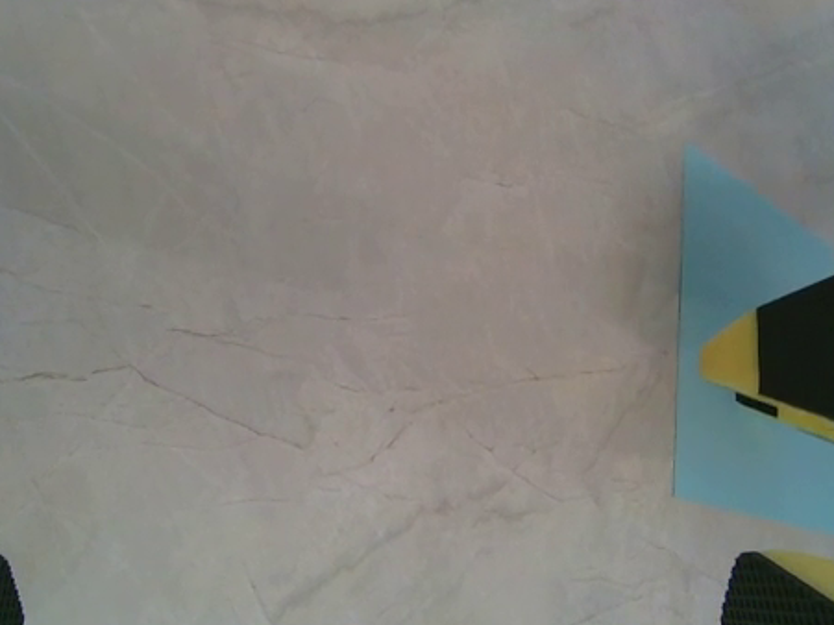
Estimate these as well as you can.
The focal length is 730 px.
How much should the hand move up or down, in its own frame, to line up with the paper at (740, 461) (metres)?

0.165 m down

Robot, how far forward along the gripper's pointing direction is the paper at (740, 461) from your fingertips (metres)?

0.241 m

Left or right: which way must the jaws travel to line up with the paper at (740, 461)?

right

